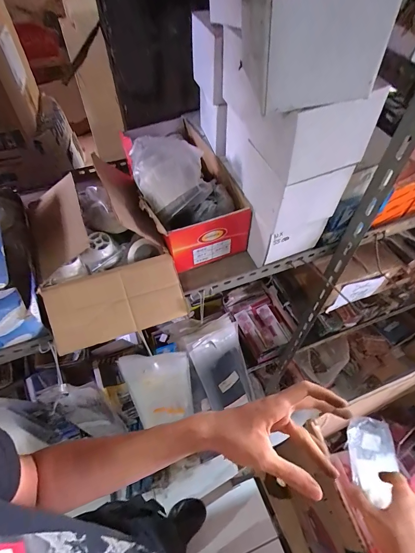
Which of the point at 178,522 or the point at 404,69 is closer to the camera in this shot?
the point at 404,69

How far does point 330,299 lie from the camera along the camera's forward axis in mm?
744

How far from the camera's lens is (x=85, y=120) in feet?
5.033

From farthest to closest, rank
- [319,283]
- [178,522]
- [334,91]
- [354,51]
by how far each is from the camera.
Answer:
[178,522], [319,283], [334,91], [354,51]

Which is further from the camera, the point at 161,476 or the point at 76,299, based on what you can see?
the point at 161,476

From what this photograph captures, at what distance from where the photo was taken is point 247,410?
13.03 inches

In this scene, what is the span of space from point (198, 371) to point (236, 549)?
1.022 metres

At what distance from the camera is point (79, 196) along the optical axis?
593 mm

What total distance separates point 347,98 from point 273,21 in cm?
11.7

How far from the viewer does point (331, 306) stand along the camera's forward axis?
77.4 centimetres

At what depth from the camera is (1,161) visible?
0.751 meters

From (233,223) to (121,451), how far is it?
1.185ft

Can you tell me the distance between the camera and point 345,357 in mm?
1228

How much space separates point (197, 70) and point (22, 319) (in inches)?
20.16

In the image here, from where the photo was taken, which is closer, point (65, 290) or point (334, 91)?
point (334, 91)

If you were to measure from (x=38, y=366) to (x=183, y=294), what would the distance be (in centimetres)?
62.7

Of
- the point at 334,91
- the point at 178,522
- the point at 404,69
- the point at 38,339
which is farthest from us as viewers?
the point at 178,522

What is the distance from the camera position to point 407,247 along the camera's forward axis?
35.82 inches

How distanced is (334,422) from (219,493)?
0.970 m

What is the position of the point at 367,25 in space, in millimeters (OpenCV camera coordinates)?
(136, -214, 256)

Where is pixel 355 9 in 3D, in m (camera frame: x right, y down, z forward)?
(0.120, -0.218, 0.245)

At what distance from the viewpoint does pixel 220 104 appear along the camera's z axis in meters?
0.508

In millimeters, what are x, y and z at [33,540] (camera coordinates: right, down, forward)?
(-128, 195, 221)
